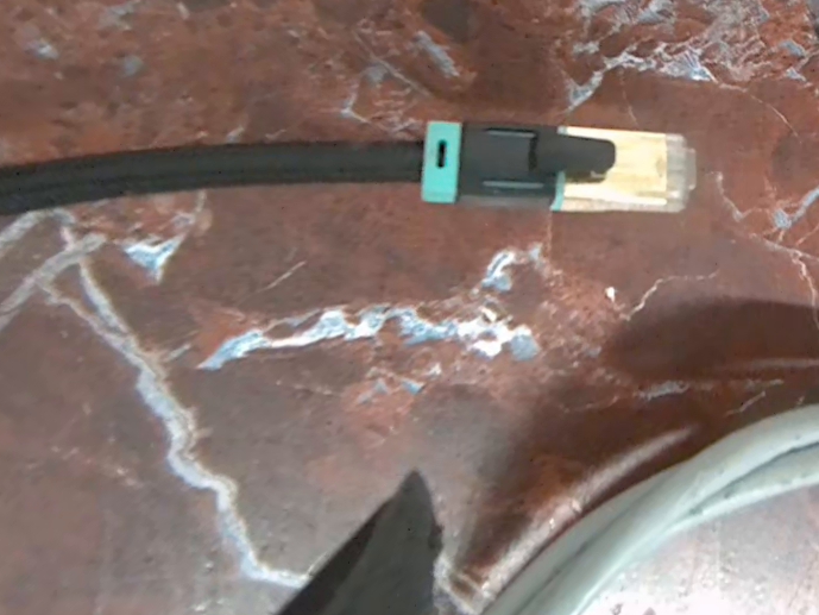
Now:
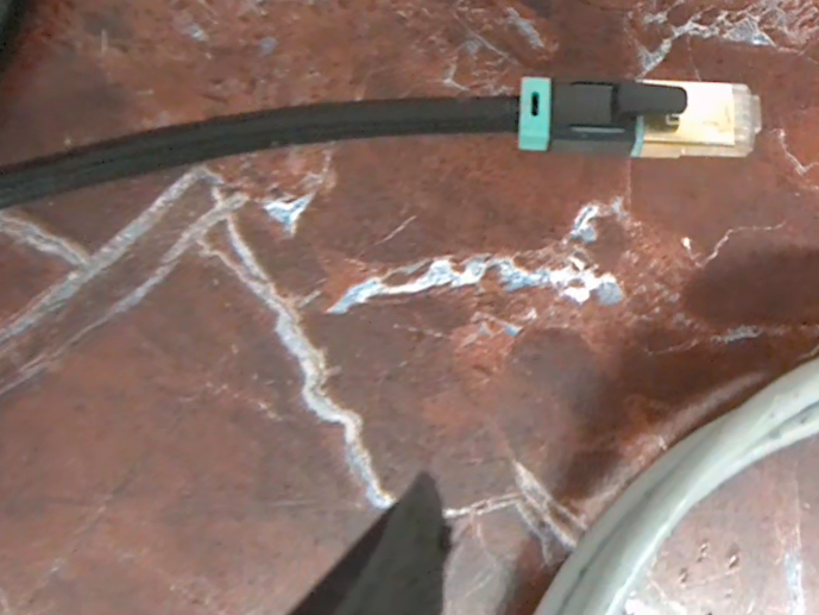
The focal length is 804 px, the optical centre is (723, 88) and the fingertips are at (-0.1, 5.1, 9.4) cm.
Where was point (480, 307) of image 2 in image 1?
[377, 362]
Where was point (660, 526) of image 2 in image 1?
[589, 587]
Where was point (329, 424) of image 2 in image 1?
[199, 490]
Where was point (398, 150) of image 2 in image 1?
[285, 190]
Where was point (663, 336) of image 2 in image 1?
[582, 392]
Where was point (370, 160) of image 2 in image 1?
[252, 199]
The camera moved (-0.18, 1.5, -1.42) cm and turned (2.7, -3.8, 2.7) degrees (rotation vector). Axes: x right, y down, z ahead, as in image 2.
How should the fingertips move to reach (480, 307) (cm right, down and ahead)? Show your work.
In image 1: (377, 362)
Lens distortion: small
With the camera's turn undone = (377, 362) rotated by (-2.7, 3.8, -2.7) degrees = (447, 412)
Parallax in y = 412 - 307 = 105 px
Pixels from centre = 412 - 88 = 324 px
Depth = (focal length * move down - pixels from centre * move ahead) / parallax = (804 * 1.5 - 324 * (-1.42)) / 105 = (1206 - (-460.08)) / 105 = 1666.08 / 105 = 15.9 cm
Right of the camera ~ -4.8 cm
Down from the camera ~ 4.1 cm
Offset = (right, down, depth) - fingertips = (-4.8, 4.1, 15.9) - (-0.1, 5.1, 9.4) = (-4.7, -1.0, 6.5) cm
Between the fingers? no
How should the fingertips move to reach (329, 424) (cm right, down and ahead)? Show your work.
In image 1: (199, 490)
Lens distortion: small
With the camera's turn undone = (199, 490) rotated by (-2.7, 3.8, -2.7) degrees = (280, 544)
Parallax in y = 544 - 424 = 120 px
Pixels from centre = 544 - 88 = 456 px
Depth = (focal length * move down - pixels from centre * move ahead) / parallax = (804 * 1.5 - 456 * (-1.42)) / 120 = (1206 - (-647.52)) / 120 = 1853.52 / 120 = 15.4 cm
Right of the camera ~ -7.6 cm
Down from the camera ~ 6.1 cm
Offset = (right, down, depth) - fingertips = (-7.6, 6.1, 15.4) - (-0.1, 5.1, 9.4) = (-7.5, 1.0, 6.0) cm
Between the fingers? no
